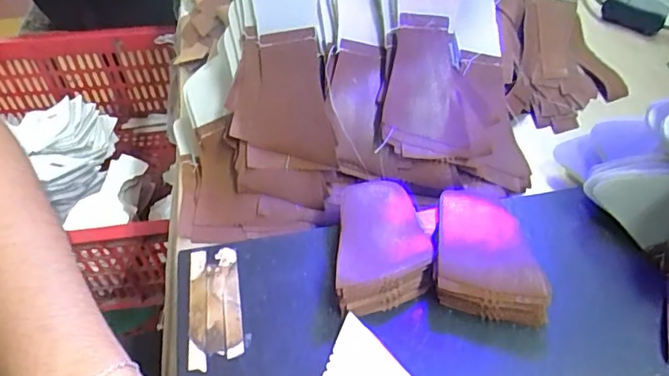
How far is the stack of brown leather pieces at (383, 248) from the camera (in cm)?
34.0
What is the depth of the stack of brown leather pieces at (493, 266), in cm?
33.0
